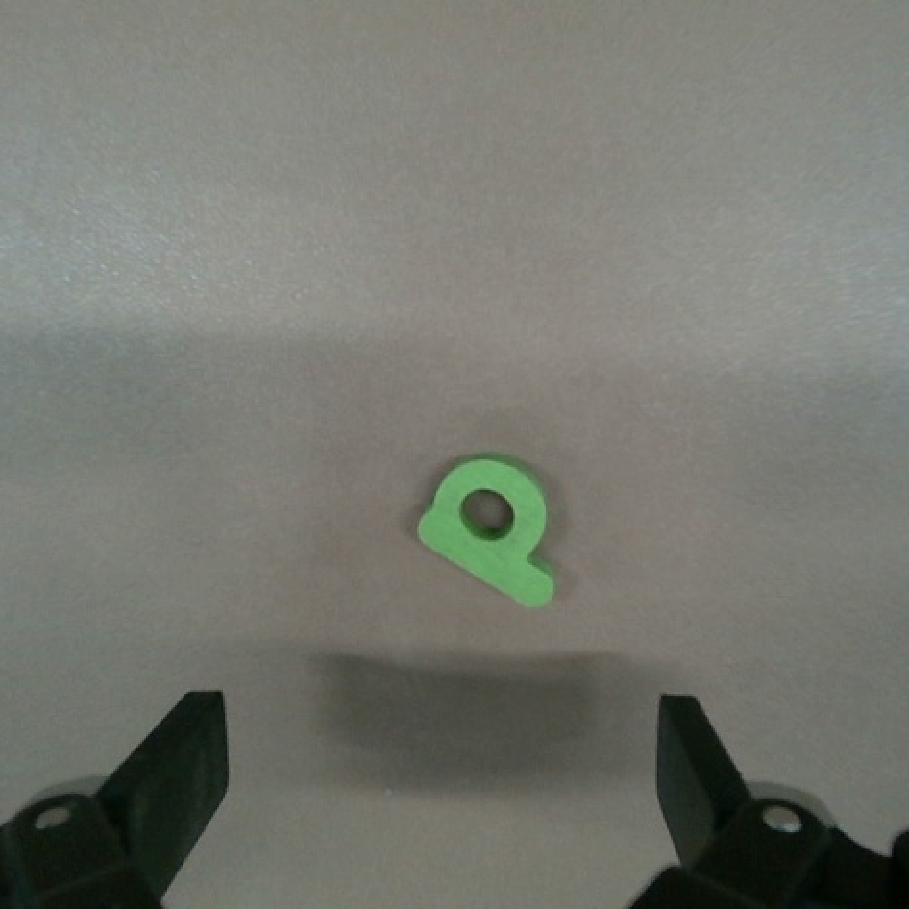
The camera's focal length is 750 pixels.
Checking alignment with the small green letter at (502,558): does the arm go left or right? right
